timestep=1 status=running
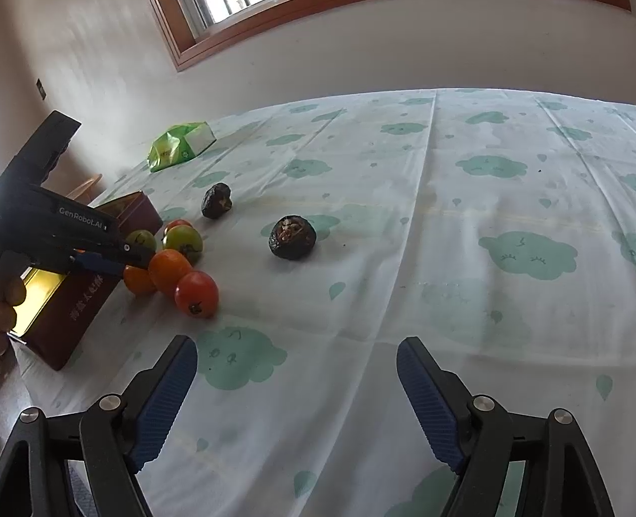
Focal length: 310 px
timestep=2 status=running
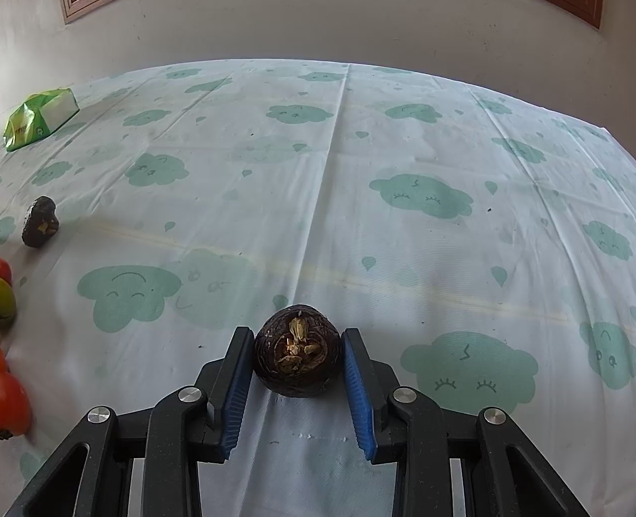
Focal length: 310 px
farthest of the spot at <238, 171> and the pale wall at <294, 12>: pale wall at <294, 12>
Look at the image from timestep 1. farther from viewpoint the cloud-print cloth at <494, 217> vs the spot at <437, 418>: cloud-print cloth at <494, 217>
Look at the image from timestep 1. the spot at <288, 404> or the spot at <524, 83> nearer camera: spot at <288, 404>
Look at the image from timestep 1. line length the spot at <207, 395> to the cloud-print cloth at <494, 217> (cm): 22.9
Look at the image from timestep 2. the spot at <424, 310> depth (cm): 14.2
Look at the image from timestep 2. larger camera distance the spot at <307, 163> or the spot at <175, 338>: spot at <307, 163>
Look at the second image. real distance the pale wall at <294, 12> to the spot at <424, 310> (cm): 71.3
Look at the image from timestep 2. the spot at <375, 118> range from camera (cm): 27.6
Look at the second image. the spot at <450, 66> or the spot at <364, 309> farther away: spot at <450, 66>
